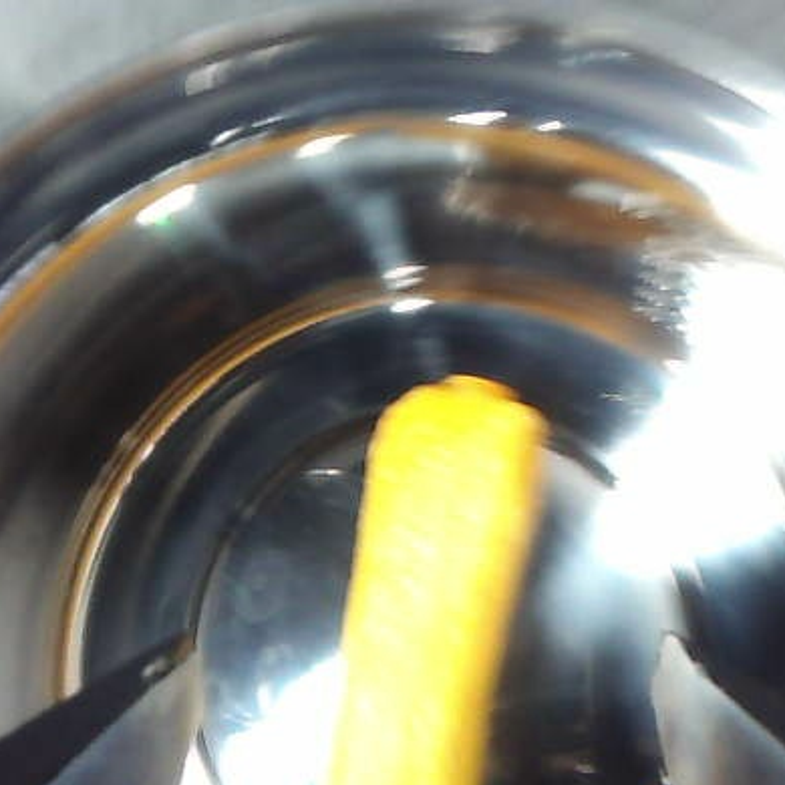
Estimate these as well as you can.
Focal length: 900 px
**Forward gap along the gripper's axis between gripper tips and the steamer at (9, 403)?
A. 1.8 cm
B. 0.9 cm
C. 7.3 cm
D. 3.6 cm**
C

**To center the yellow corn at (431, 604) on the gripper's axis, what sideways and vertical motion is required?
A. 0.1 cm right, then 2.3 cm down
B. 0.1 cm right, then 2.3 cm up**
A

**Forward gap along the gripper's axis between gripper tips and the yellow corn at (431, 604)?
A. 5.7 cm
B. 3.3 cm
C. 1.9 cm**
A

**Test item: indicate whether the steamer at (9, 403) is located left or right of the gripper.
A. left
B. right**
A

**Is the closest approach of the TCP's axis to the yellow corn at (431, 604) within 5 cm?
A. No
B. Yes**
B

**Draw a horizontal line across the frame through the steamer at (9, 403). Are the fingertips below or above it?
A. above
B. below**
B

